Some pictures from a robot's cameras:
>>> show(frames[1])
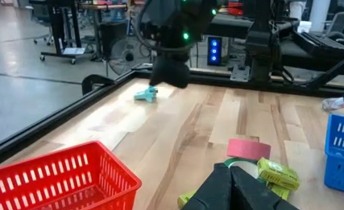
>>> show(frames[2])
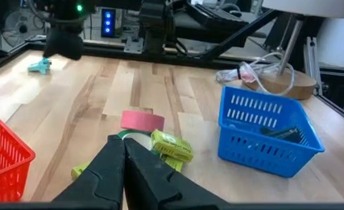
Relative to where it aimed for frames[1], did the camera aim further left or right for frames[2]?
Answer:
right
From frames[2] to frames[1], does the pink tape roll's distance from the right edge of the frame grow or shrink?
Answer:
shrink
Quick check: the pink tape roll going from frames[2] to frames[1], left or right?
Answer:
right
